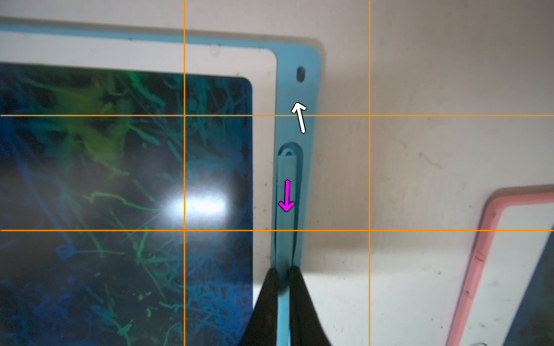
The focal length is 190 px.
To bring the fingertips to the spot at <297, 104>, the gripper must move 0.7 cm right, 7.6 cm up and 1.6 cm forward.
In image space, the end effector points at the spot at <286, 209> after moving up.
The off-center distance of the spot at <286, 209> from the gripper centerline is 0.3 cm right.
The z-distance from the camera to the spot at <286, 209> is 8.9 cm.
